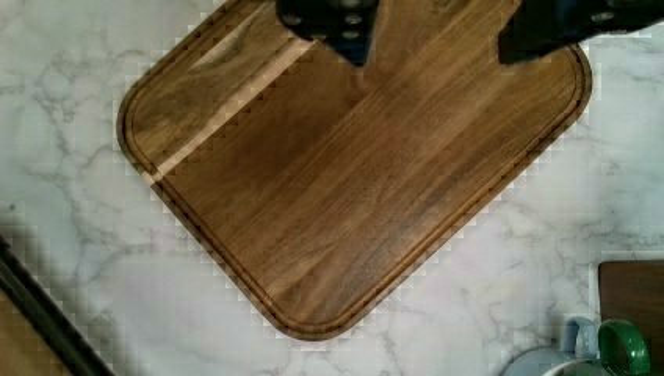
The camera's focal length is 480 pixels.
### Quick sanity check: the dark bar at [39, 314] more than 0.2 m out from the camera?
yes

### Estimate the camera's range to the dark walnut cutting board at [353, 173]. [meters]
0.454 m

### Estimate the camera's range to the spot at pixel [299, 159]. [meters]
0.457 m

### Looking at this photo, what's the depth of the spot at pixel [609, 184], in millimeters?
462 mm

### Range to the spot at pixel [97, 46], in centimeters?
49.2 cm

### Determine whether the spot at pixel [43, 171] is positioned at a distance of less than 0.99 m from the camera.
yes

